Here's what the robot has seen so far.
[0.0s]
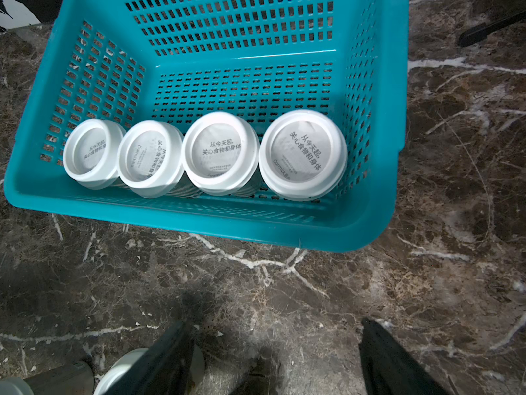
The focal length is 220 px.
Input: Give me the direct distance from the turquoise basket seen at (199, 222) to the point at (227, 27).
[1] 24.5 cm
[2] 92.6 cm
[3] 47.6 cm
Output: 1
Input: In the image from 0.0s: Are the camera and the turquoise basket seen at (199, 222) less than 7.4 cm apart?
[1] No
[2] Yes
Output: 1
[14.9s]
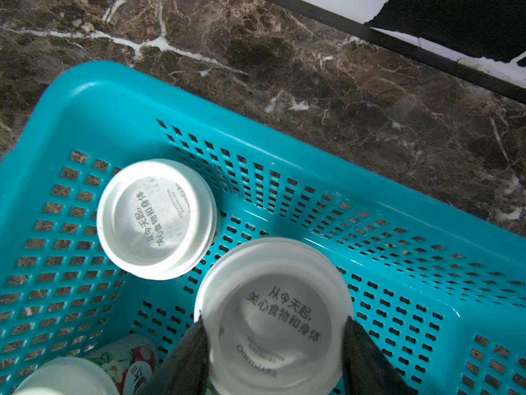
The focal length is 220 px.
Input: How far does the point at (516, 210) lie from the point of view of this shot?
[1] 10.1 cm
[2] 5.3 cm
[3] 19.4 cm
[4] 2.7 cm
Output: 3
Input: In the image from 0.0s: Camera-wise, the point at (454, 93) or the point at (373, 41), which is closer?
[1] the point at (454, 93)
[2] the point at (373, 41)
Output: 2
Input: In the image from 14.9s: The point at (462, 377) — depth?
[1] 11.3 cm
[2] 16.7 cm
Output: 2
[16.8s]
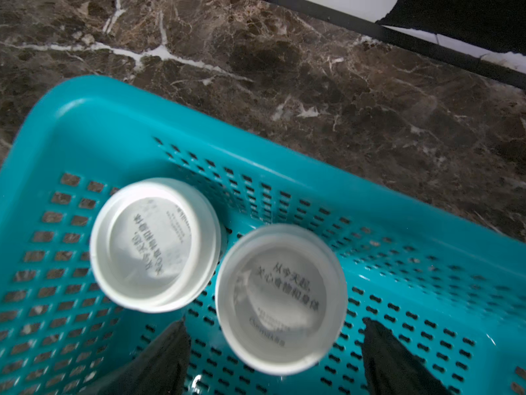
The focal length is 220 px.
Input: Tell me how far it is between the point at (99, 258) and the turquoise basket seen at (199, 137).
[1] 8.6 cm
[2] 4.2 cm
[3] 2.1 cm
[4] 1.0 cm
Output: 1
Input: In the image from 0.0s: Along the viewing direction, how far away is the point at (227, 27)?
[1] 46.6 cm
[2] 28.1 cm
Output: 2
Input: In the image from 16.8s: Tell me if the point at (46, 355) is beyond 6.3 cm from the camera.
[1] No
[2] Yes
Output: 2
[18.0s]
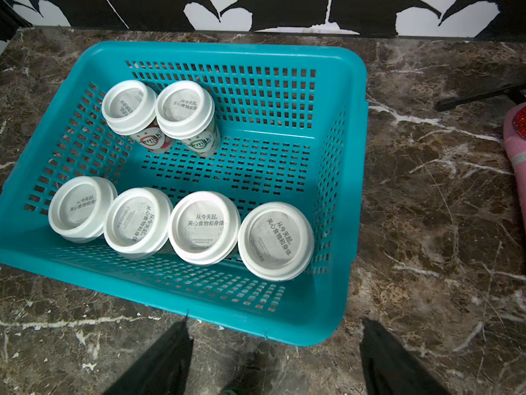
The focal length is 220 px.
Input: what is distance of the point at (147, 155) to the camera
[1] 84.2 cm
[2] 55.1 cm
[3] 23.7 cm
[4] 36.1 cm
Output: 4
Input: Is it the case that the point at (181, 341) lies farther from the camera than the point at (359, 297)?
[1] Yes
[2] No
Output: 2
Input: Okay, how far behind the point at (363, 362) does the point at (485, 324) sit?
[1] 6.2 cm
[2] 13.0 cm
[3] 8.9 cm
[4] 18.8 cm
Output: 2
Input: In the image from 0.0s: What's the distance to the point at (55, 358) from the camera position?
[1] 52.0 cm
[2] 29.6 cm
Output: 2
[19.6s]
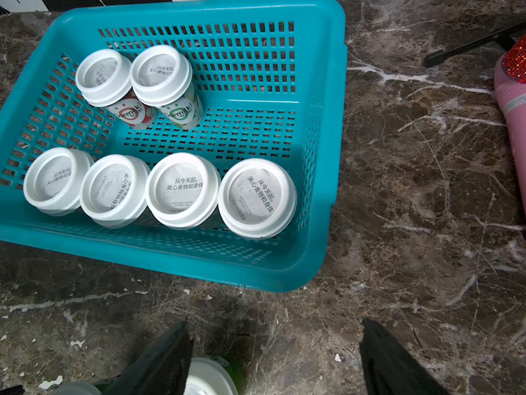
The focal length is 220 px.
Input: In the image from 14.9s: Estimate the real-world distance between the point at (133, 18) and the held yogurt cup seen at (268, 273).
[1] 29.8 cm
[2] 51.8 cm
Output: 1
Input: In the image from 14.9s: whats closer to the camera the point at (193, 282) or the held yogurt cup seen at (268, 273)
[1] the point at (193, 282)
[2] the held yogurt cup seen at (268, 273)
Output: 2
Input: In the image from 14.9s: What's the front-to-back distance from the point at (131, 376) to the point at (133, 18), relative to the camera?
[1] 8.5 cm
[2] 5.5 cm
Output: 1
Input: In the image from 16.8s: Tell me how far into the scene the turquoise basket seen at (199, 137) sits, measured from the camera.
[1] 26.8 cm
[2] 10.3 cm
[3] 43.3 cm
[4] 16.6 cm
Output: 2
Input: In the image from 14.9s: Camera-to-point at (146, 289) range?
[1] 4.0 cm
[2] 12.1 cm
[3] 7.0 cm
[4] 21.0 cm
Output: 4
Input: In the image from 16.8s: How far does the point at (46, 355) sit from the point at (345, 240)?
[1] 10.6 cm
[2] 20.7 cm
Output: 2
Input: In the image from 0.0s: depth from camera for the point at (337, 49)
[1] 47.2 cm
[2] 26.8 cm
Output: 2
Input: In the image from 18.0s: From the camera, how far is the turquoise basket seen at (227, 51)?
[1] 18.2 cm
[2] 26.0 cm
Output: 2
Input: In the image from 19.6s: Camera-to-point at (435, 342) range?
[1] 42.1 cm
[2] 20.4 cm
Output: 2
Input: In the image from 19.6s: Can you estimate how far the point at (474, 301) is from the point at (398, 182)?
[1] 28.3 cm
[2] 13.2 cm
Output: 2
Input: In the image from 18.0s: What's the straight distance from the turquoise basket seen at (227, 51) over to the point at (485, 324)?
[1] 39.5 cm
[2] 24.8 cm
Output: 1
